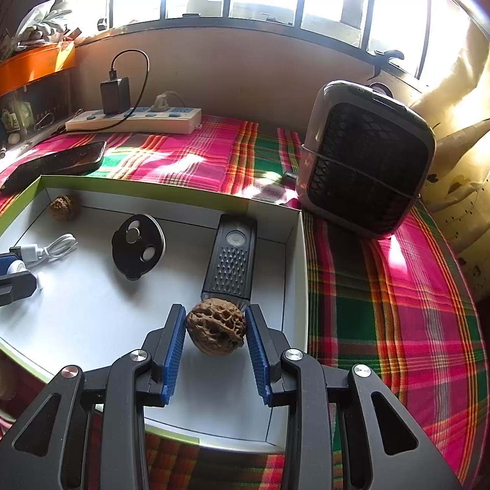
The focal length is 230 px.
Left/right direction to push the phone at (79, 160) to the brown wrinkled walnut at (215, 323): right.
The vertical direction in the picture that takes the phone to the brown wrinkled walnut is down.
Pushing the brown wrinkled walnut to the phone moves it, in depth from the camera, farther
